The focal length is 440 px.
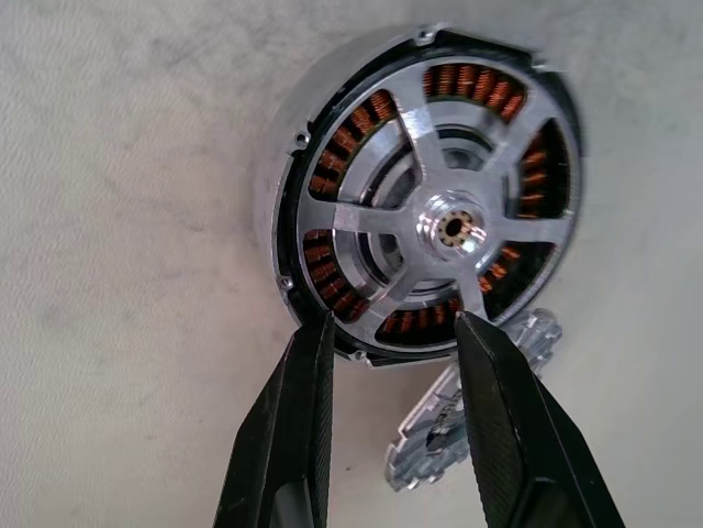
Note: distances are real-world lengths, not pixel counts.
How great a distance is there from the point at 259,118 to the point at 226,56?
16mm

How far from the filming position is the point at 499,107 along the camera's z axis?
0.335ft

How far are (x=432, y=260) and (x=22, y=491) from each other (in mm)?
129

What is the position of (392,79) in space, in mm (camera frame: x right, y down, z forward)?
(10, -39, 91)

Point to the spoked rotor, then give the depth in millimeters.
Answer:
[450, 229], 107 millimeters

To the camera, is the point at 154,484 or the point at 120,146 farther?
the point at 154,484

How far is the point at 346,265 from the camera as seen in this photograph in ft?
0.349

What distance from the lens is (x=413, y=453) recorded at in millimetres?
145

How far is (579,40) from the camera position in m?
0.152

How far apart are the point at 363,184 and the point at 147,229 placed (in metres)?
0.056

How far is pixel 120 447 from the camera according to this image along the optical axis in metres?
0.127

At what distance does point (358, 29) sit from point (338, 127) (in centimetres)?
3.9

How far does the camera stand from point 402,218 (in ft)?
0.336

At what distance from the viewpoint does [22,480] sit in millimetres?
118

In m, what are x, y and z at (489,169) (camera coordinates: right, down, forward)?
(0.034, -0.023, 0.103)

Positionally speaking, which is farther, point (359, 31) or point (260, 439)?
point (359, 31)

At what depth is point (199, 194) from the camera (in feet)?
0.364

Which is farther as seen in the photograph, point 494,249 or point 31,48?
point 494,249
